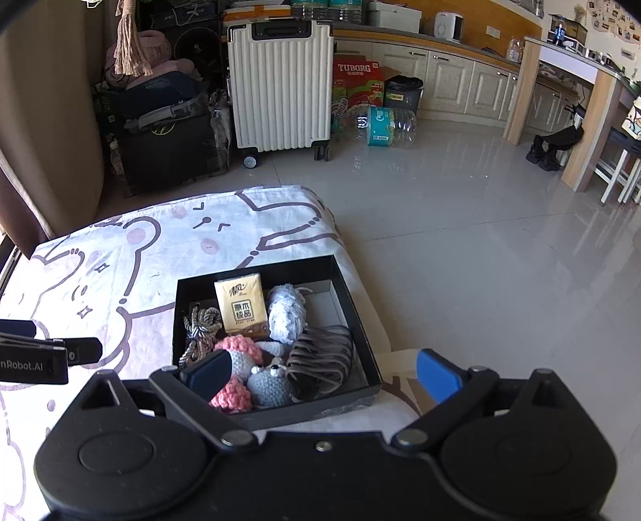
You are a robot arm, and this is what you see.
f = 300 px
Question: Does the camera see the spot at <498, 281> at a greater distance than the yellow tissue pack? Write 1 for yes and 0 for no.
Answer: 1

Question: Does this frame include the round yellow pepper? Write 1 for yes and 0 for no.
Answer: 0

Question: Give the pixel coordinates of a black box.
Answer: <357, 321>

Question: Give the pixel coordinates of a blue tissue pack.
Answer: I don't see any blue tissue pack in this image.

